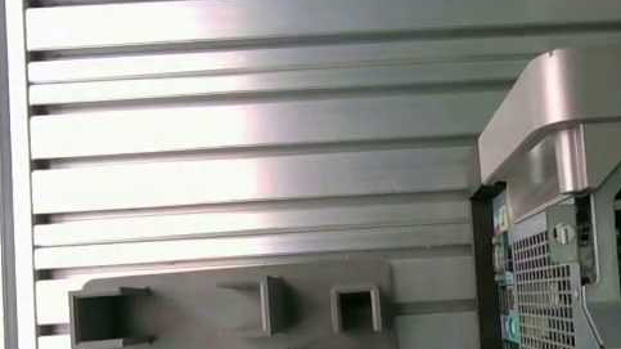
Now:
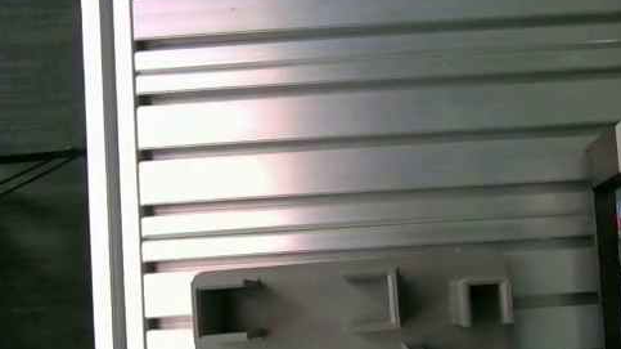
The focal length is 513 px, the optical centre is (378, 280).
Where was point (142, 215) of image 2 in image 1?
[34, 223]
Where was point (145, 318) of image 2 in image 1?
[38, 325]
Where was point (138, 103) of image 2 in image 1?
[31, 113]
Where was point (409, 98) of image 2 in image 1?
[297, 109]
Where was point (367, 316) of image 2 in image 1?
[250, 322]
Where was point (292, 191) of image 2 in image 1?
[185, 200]
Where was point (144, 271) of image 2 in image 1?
[37, 278]
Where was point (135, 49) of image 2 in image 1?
[29, 59]
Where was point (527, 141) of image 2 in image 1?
[412, 151]
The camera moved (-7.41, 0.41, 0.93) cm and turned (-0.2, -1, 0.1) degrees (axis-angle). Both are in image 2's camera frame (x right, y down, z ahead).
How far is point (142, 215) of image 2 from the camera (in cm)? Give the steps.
Match in image 1: (34, 223)
Lens distortion: small
With the camera's turn undone = (34, 223) rotated by (0.2, 1, -0.1) degrees = (47, 222)
Disparity in x = 47 - 142 = -95 px
Pixels from centre = 47 - 378 = -331 px
Depth = (focal length × move right - pixels from centre × move ahead) / disparity = (513 × (-7.41) - (-331) × 0.93) / (-95) = (-3801.33 - (-307.83)) / (-95) = -3493.5 / (-95) = 36.8 cm
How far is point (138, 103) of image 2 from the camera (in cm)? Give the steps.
Match in image 1: (31, 113)
Lens distortion: small
With the camera's turn undone = (31, 113) rotated by (0.2, 1, -0.1) degrees = (43, 114)
Disparity in x = 43 - 138 = -95 px
Pixels from centre = 43 - 378 = -335 px
Depth = (focal length × move right - pixels from centre × move ahead) / disparity = (513 × (-7.41) - (-335) × 0.93) / (-95) = (-3801.33 - (-311.55)) / (-95) = -3489.78 / (-95) = 36.7 cm
